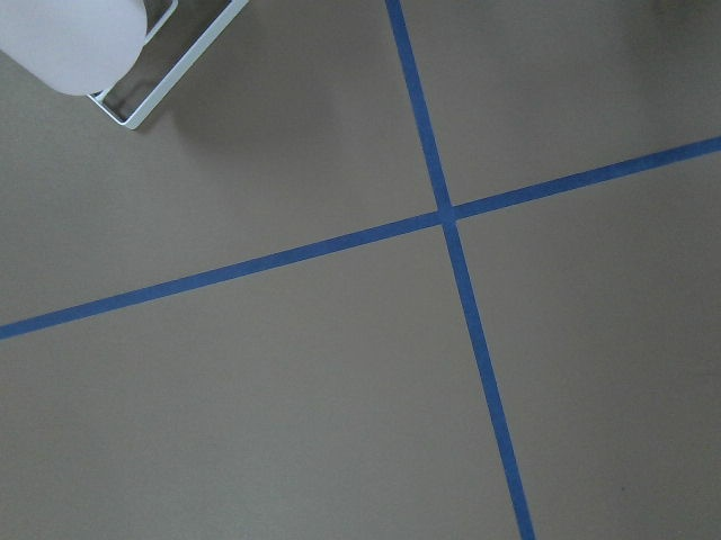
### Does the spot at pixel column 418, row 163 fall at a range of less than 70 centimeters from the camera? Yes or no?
Yes.

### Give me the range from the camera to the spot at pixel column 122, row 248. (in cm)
38.5 centimeters, roughly.

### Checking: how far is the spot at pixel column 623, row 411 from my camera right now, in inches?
I'd say 14.3 inches.

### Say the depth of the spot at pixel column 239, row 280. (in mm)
That's 379 millimeters.

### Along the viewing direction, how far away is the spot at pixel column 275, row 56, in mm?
372 millimeters from the camera.

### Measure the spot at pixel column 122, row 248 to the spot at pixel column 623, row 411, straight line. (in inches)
Roughly 14.8 inches in a straight line.

